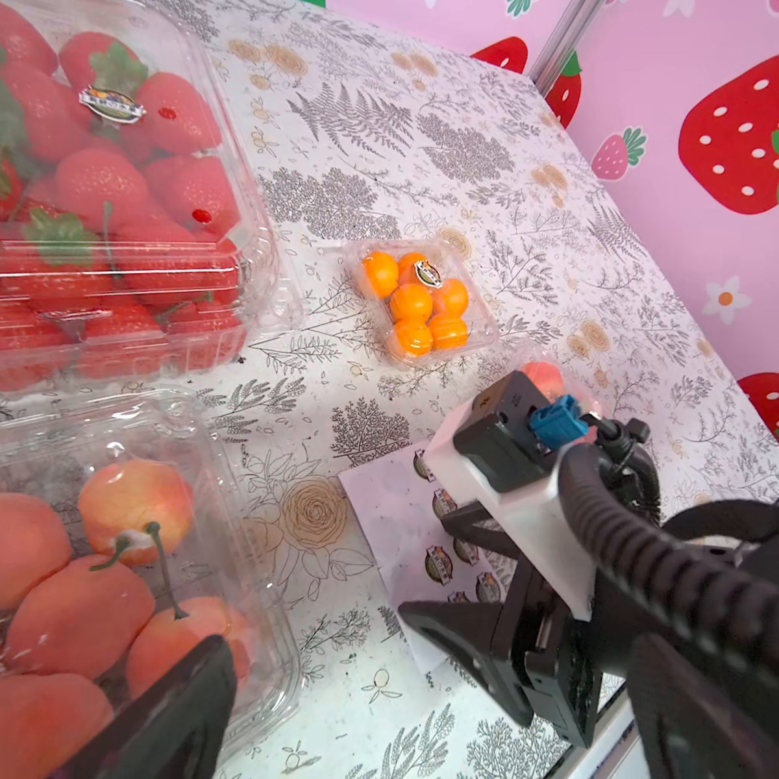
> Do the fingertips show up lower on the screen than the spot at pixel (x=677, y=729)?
no
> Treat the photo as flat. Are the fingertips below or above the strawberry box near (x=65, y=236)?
below
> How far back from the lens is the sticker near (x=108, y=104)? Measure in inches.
8.5 inches
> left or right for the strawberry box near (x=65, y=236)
left
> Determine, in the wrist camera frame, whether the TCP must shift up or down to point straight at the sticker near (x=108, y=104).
up
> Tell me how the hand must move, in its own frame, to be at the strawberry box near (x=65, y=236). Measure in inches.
left by 6.4 inches, up by 2.5 inches, forward by 5.4 inches
